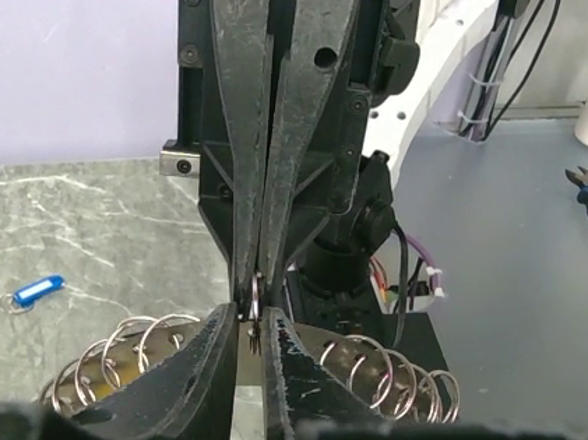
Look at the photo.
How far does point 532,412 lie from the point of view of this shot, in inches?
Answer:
Close to 17.5 in.
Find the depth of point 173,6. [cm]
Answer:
About 62.9 cm from the camera.
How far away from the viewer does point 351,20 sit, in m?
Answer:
About 0.173 m from the camera.
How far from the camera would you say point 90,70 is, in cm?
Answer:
I'd estimate 65.9 cm.
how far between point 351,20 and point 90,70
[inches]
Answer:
About 22.3 in apart.
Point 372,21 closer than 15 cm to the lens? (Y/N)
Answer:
N.
